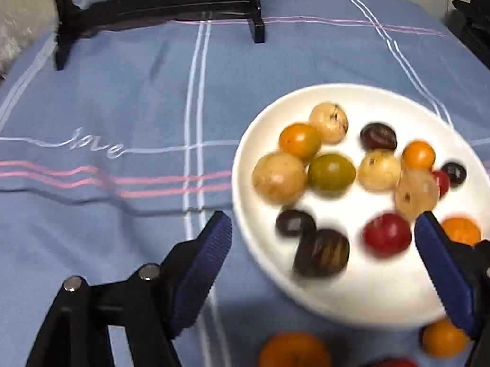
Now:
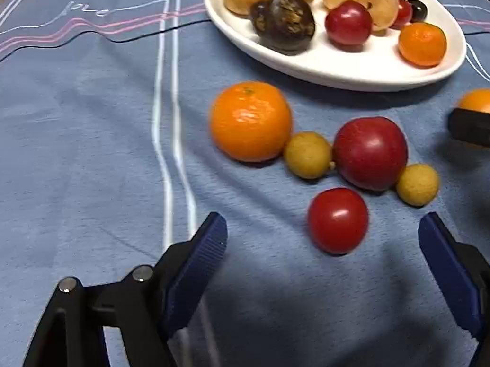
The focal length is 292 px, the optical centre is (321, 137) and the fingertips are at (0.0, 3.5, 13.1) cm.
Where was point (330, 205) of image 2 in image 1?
out of view
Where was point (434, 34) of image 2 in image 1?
[471, 235]
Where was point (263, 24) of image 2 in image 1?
[298, 246]
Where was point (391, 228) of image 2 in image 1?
out of view
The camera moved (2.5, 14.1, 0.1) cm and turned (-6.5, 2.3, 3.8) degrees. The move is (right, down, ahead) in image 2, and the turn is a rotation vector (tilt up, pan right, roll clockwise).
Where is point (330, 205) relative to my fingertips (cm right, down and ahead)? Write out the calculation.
In image 1: out of view, so can't triangulate
Depth by eye ≈ 13.2 cm
Right of the camera = (x − centre x) × depth ÷ focal length = (330 − 321) × 13.2 ÷ 292 = 0.4 cm
Down from the camera = (y − centre y) × depth ÷ focal length = (205 − 137) × 13.2 ÷ 292 = 3.1 cm
From the fingertips = (right, down, depth) − fingertips = (0.4, 3.1, 13.2) − (0.0, 3.5, 13.1) = (0.4, -0.4, 0.1) cm
Would the fingertips close on that exact spot? yes
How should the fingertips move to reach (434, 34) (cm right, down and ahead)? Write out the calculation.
In image 1: (471, 235)
Lens distortion: too large to triangulate
Depth by eye ≈ 22.6 cm
Right of the camera ≈ 9.7 cm
Down from the camera ≈ -8.9 cm
From the fingertips = (right, down, depth) − fingertips = (9.7, -8.9, 22.6) − (0.0, 3.5, 13.1) = (9.7, -12.4, 9.5) cm
Would the fingertips close on that exact spot? no
